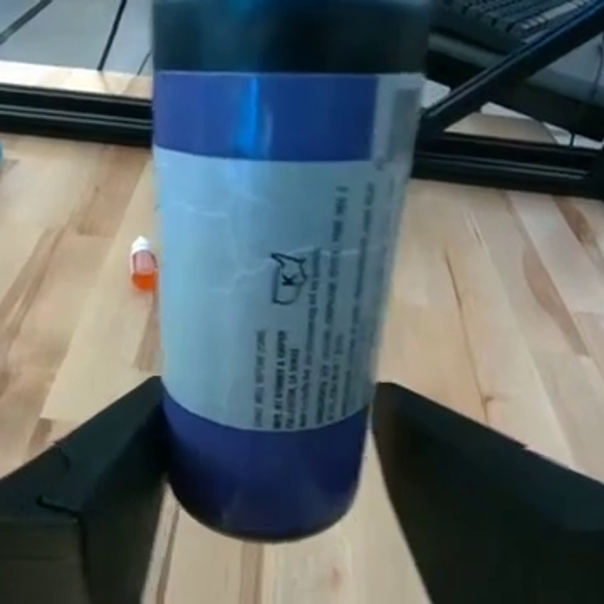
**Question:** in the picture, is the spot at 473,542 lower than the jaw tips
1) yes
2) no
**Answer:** 1

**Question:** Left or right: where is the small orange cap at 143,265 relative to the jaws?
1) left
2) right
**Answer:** 1

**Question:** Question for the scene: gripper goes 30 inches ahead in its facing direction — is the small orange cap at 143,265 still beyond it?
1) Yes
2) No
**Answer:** 2

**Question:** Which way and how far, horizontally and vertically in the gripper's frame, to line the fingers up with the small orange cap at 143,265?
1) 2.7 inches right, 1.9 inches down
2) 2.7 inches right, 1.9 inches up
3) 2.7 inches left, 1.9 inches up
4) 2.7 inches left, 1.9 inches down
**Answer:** 4

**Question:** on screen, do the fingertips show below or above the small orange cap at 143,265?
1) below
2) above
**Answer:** 1

